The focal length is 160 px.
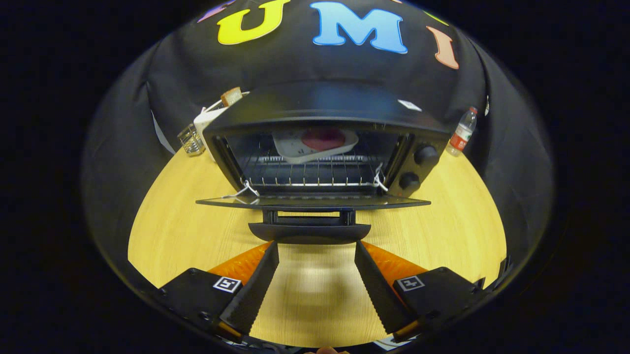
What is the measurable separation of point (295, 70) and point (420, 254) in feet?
2.373

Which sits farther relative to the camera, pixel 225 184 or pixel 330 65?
pixel 330 65

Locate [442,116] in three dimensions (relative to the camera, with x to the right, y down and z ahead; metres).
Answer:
(0.659, -0.385, 0.582)

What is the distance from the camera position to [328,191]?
269 millimetres

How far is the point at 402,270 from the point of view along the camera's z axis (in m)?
0.079

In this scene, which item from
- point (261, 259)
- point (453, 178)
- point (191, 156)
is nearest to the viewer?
point (261, 259)

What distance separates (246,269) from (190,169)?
47.0 cm

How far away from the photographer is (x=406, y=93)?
0.522 meters

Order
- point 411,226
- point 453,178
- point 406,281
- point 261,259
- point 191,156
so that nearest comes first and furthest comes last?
point 406,281 < point 261,259 < point 411,226 < point 453,178 < point 191,156

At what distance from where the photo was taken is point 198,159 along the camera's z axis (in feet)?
1.344

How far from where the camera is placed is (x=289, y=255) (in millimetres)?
205

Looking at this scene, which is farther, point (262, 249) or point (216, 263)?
point (216, 263)

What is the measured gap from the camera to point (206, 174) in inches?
13.63

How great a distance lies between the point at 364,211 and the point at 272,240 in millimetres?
173

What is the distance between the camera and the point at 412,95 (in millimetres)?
525

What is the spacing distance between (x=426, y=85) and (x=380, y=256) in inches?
31.83

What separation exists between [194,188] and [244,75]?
1.732ft

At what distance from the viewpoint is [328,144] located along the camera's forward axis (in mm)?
309

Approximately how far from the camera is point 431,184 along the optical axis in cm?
30.6

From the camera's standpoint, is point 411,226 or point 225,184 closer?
point 411,226

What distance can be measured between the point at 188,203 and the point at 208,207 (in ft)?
0.261

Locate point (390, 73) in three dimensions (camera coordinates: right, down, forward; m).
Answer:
(0.291, -0.504, 0.454)

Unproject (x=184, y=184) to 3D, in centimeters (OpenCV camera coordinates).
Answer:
(-38.6, 1.6, 32.6)
